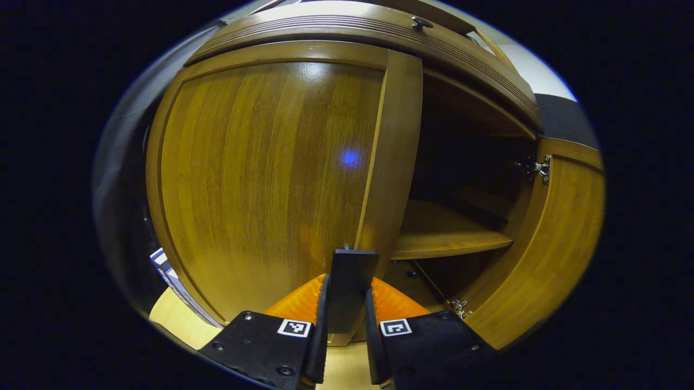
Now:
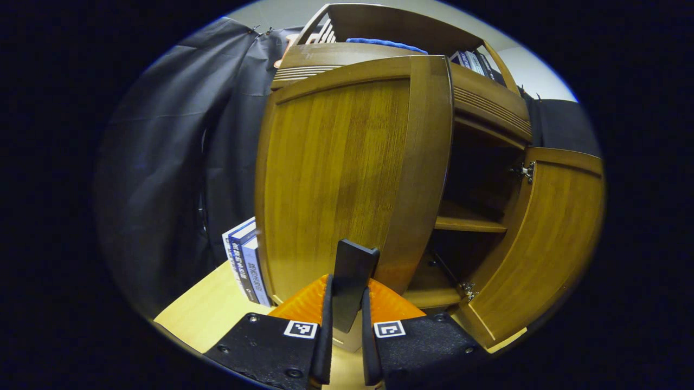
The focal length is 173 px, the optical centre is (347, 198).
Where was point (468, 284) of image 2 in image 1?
[458, 301]
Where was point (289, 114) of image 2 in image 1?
moved
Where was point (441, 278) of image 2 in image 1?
[423, 293]
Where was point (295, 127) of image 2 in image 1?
moved
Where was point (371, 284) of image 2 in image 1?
on the gripper
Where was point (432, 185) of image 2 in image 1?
moved
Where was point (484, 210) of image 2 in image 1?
[480, 215]
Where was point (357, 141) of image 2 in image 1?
moved
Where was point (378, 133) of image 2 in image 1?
moved
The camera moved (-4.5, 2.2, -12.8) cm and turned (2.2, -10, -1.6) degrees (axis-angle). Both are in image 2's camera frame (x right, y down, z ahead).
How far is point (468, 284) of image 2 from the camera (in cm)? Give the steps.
In image 1: (458, 301)
Lens distortion: too large to triangulate
Estimated depth ~ 34.2 cm
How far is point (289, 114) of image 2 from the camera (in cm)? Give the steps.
In image 1: it moved, so can't triangulate
Estimated depth ~ 17.7 cm
